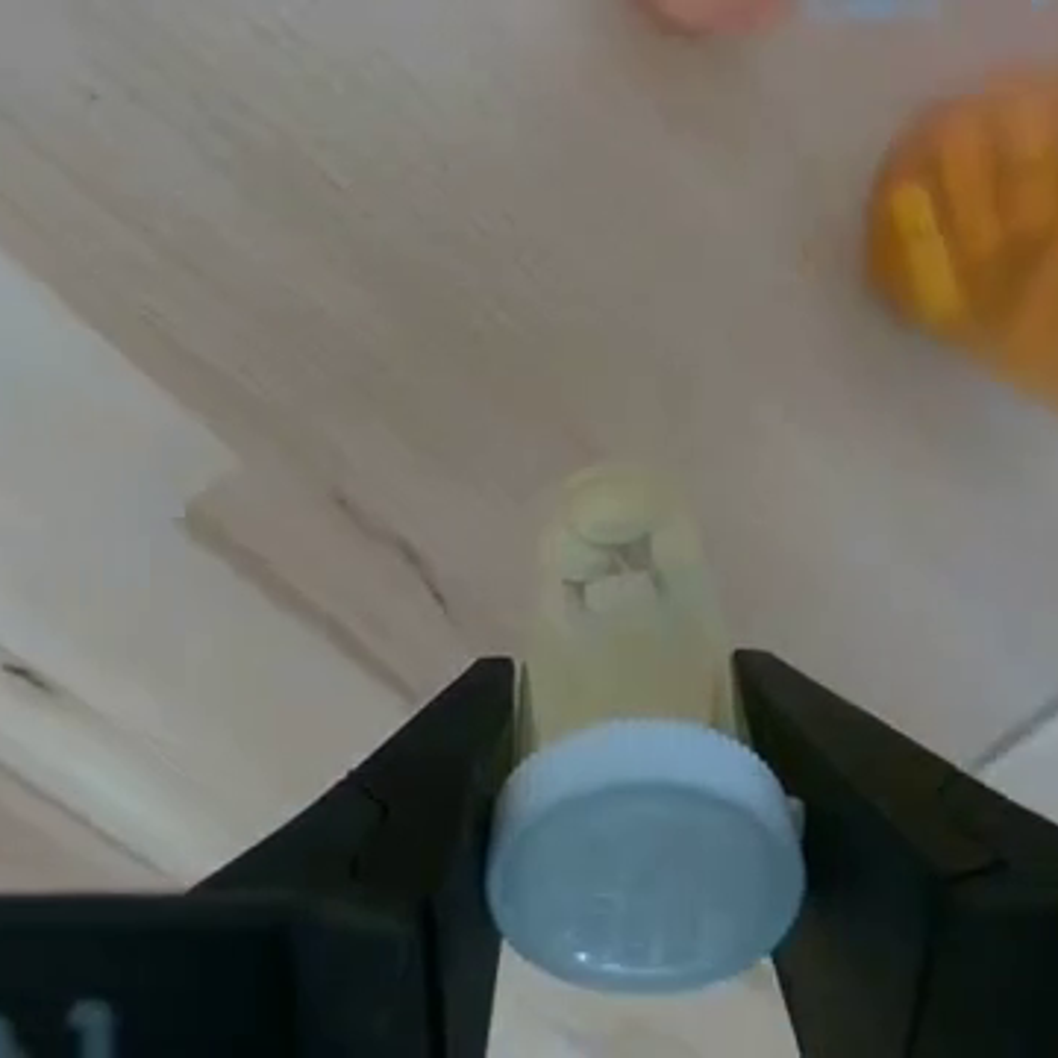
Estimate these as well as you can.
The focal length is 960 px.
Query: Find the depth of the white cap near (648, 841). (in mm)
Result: 73 mm.
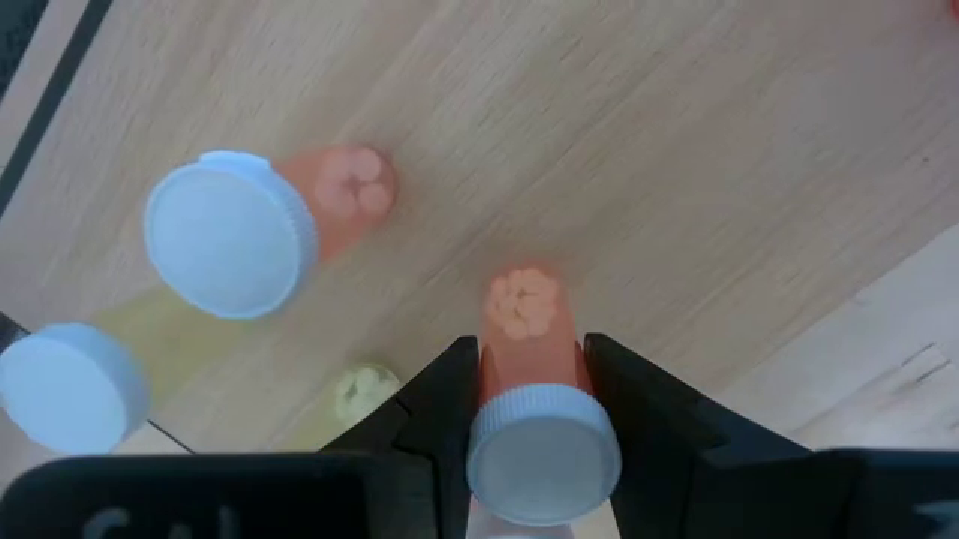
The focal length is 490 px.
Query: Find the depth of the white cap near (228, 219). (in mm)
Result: 70 mm.
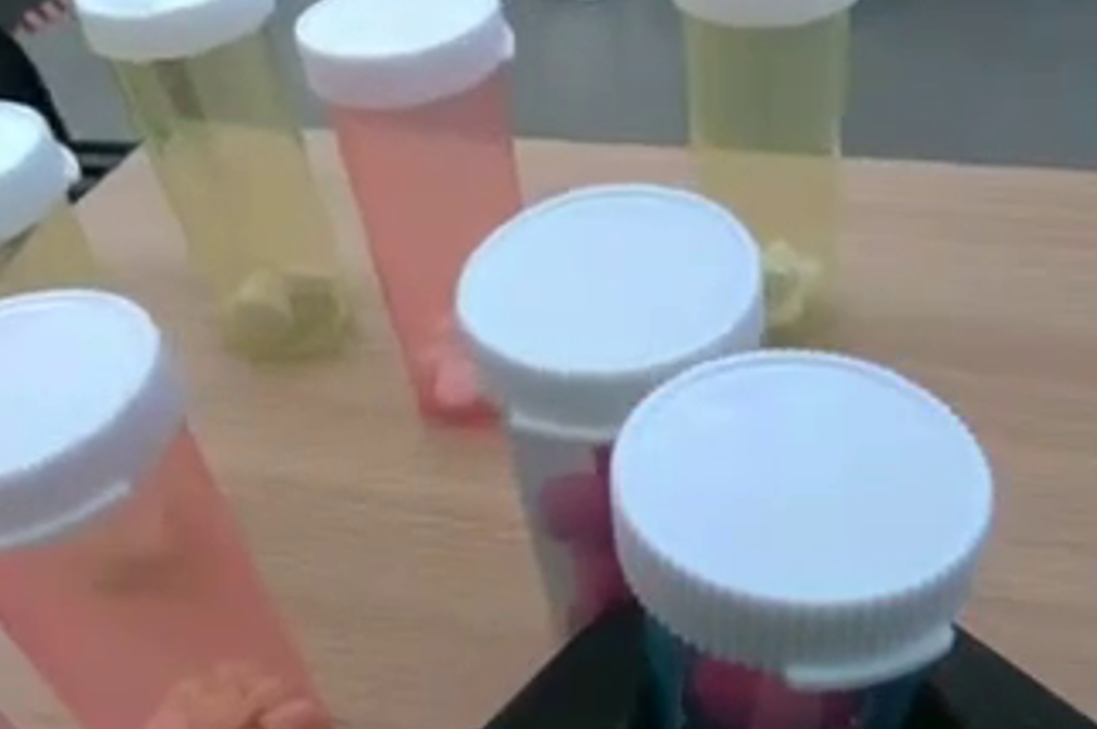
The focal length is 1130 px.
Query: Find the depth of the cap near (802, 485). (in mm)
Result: 85 mm.
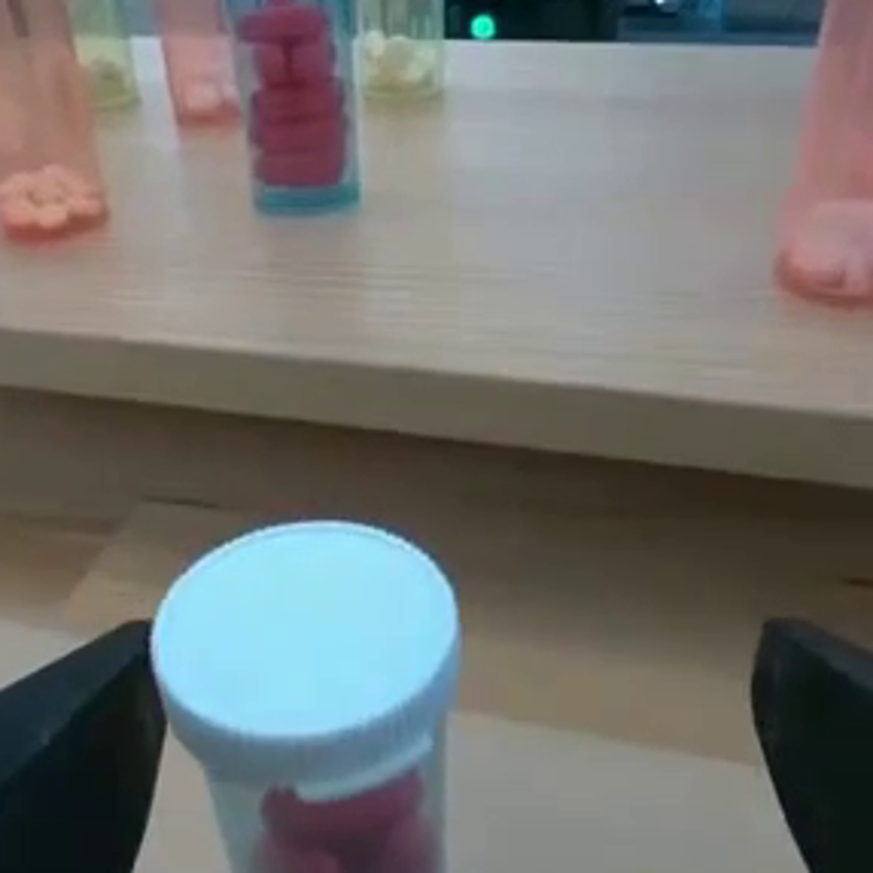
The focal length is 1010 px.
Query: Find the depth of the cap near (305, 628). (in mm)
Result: 90 mm.
